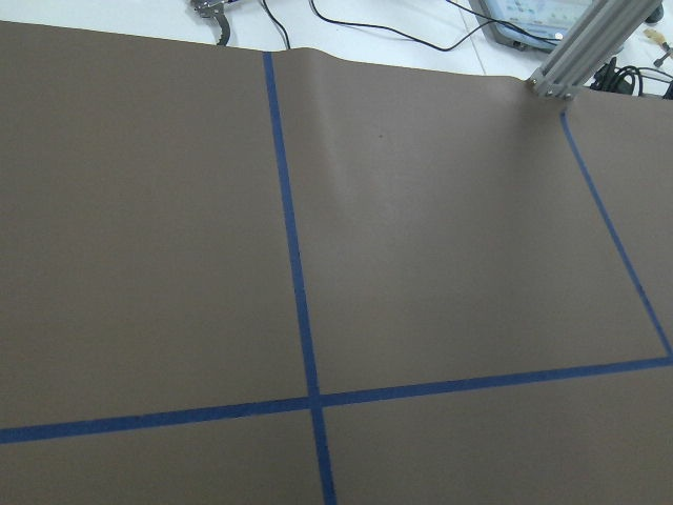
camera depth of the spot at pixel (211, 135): 0.49 metres
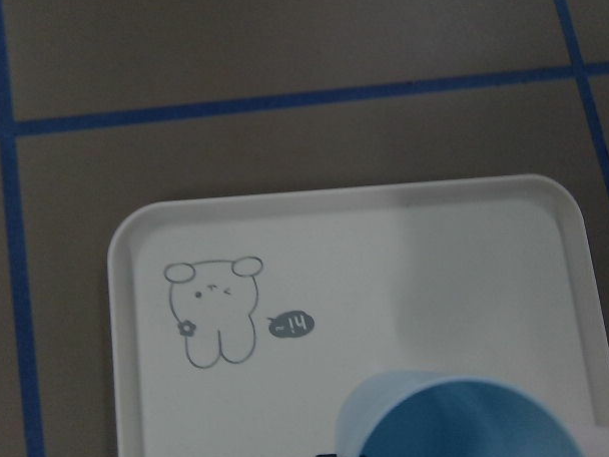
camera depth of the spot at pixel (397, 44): 0.34 metres
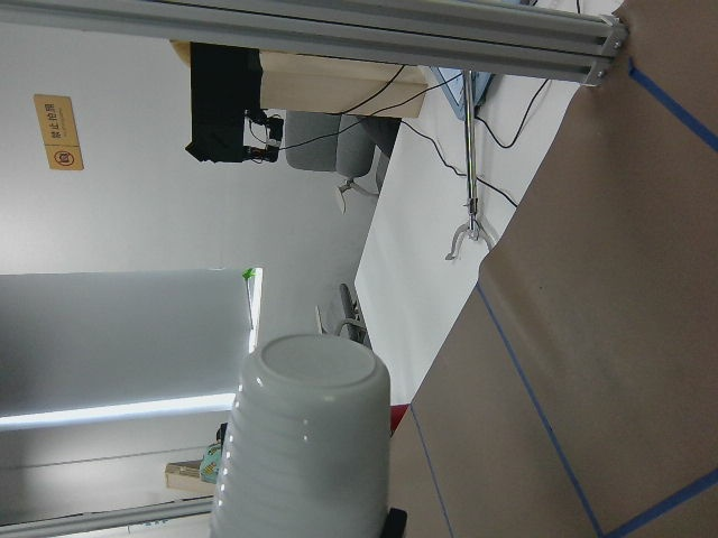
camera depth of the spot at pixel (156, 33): 0.43 metres
